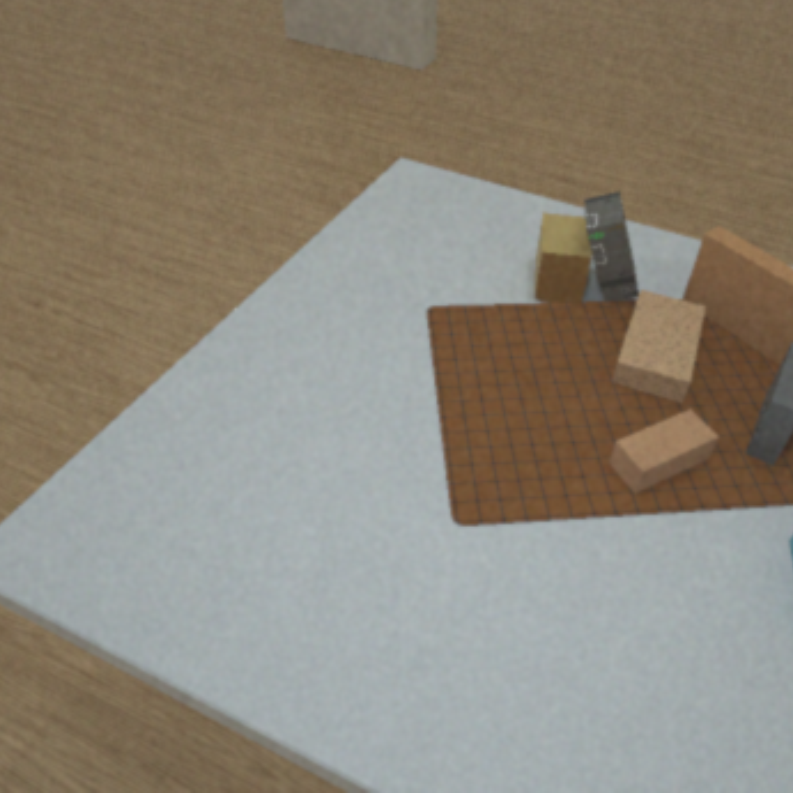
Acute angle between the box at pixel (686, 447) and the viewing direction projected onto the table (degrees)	65
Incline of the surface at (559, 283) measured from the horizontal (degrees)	90
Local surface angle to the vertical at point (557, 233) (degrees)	90
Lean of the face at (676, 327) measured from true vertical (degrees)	90
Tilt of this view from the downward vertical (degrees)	43
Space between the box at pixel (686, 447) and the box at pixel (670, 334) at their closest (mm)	35
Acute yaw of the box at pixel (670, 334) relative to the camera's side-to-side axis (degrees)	66
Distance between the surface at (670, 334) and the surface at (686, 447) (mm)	144
